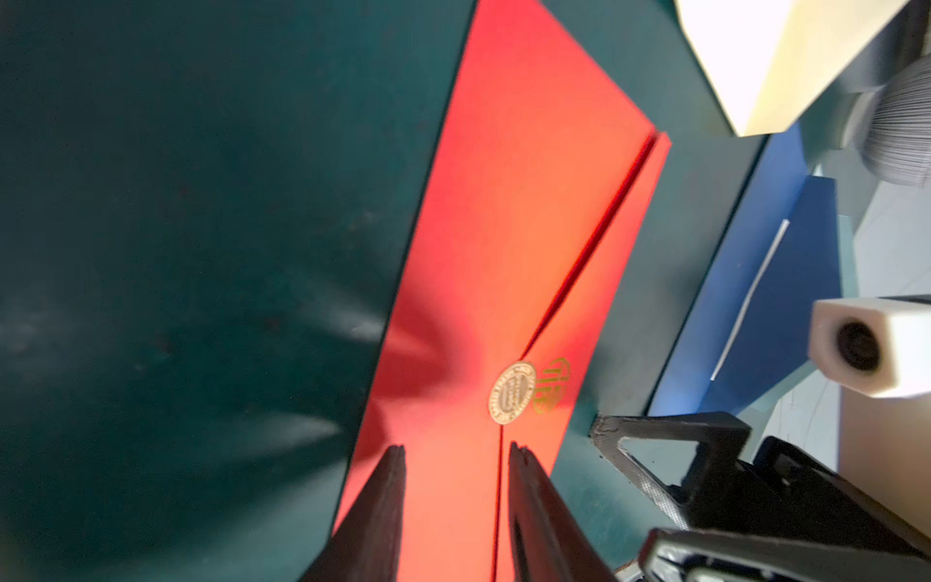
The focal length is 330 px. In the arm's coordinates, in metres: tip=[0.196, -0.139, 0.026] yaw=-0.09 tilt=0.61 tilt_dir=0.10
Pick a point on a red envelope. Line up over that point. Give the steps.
Red envelope: at (551, 154)
Going straight down, the gripper lands at: (430, 426)
Offset right in the picture: about 0.050 m
Offset up in the picture: about 0.080 m
Picture right, in the arm's axes = (cos(yaw), sin(yaw)) = (cos(-0.09), sin(-0.09)) = (0.996, -0.090)
Picture up, in the arm's axes = (-sin(yaw), cos(yaw)) = (0.090, 0.996)
Move = offset right * picture right + offset up * picture up = 0.050 * (0.996, -0.090) + 0.080 * (0.090, 0.996) = (0.057, 0.075) m
Target = tip + move = (0.196, -0.139) + (0.057, 0.075) = (0.253, -0.064) m
Distance to move = sqrt(0.057^2 + 0.075^2) = 0.094 m
Already lined up (within 0.02 m)? 0.094 >= 0.02, so no
